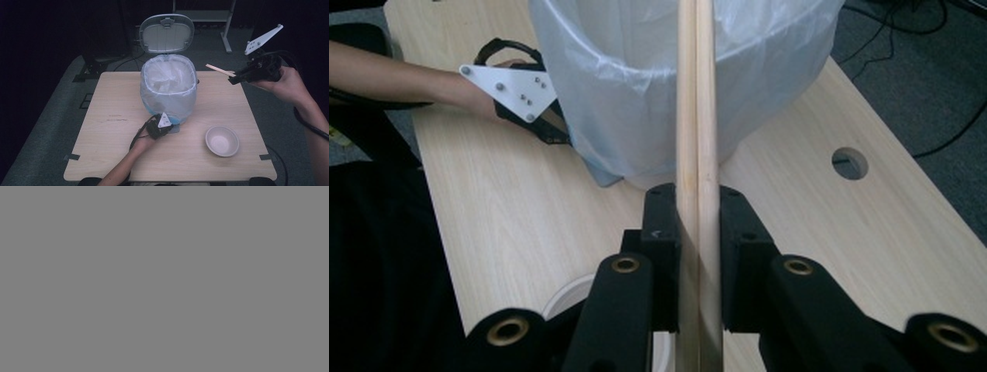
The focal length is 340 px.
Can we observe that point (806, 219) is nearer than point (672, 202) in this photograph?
No

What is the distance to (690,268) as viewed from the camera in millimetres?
87

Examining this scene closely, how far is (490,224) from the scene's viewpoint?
1.344 ft

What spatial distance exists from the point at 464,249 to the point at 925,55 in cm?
177.4

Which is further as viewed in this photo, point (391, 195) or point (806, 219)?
point (391, 195)

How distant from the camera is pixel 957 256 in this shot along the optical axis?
409mm

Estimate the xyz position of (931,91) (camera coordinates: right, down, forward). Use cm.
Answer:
(108.0, -36.9, 131.7)

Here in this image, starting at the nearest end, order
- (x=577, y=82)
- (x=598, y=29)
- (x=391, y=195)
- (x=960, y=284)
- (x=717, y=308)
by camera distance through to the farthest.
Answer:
1. (x=717, y=308)
2. (x=577, y=82)
3. (x=598, y=29)
4. (x=960, y=284)
5. (x=391, y=195)

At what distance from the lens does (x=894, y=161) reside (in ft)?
1.487

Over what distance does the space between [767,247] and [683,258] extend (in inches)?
0.88

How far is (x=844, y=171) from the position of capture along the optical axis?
454 mm

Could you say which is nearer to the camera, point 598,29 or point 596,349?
point 596,349

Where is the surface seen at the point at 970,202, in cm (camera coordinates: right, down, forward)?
(107.6, 5.7, 115.2)

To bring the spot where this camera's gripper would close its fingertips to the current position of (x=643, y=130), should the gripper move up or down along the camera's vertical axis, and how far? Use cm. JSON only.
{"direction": "up", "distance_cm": 4.6}

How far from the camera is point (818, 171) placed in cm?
44.5

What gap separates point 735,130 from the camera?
27.5 centimetres

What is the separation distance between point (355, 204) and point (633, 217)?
1.193 feet

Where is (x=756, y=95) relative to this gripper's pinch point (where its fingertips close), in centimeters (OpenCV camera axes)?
(6.2, -7.2, 13.0)

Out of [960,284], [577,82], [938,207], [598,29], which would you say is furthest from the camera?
[938,207]

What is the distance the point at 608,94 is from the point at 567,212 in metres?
0.239

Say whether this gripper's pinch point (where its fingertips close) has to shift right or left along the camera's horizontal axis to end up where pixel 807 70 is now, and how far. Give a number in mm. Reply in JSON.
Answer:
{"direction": "right", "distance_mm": 99}

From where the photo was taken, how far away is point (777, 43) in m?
0.216

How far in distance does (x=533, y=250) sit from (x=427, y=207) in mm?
197

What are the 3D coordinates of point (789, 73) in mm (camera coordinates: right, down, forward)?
(92, -79, 236)

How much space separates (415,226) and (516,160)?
0.544ft

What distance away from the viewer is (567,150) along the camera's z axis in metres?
0.448

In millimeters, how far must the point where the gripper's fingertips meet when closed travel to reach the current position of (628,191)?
320
